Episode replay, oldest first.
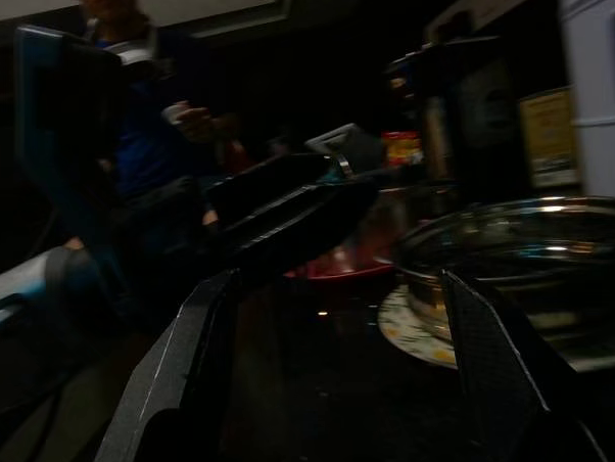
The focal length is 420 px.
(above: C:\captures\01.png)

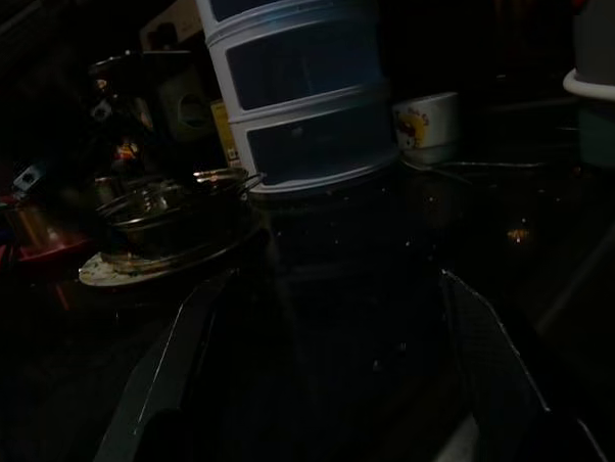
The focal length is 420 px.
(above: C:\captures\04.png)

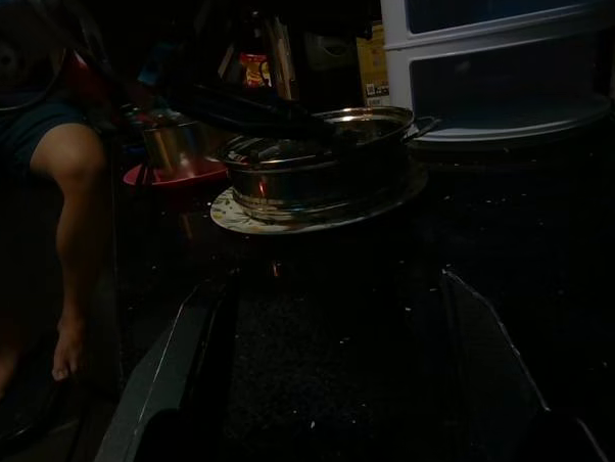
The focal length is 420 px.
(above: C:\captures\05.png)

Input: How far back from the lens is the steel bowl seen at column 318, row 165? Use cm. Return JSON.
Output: {"estimate_cm": 29.5}
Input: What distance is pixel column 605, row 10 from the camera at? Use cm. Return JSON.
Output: {"estimate_cm": 37.9}
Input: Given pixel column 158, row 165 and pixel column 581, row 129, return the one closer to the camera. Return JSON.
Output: {"estimate": "pixel column 581, row 129"}
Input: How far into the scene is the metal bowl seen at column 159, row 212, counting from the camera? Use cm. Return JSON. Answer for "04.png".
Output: {"estimate_cm": 36.4}
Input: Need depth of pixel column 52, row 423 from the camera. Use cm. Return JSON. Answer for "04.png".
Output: {"estimate_cm": 21.0}
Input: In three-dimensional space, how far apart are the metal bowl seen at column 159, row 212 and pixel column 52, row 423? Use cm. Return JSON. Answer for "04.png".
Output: {"estimate_cm": 19.1}
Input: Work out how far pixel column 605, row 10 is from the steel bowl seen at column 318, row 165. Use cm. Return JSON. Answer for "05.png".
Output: {"estimate_cm": 31.9}
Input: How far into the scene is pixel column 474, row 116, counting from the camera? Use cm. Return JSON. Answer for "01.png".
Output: {"estimate_cm": 64.5}
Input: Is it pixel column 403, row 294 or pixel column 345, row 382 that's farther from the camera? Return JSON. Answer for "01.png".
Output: {"estimate": "pixel column 403, row 294"}
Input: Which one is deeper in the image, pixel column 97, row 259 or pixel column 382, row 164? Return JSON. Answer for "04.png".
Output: {"estimate": "pixel column 382, row 164"}
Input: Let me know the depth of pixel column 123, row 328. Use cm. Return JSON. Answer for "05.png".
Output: {"estimate_cm": 24.3}
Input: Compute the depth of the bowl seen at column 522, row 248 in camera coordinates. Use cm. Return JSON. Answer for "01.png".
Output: {"estimate_cm": 32.7}
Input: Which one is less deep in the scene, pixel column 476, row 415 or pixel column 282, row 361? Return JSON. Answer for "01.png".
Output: {"estimate": "pixel column 476, row 415"}
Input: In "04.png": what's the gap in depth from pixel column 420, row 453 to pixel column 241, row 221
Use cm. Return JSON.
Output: {"estimate_cm": 27.3}
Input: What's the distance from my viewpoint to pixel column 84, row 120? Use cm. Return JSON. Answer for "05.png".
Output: {"estimate_cm": 92.1}
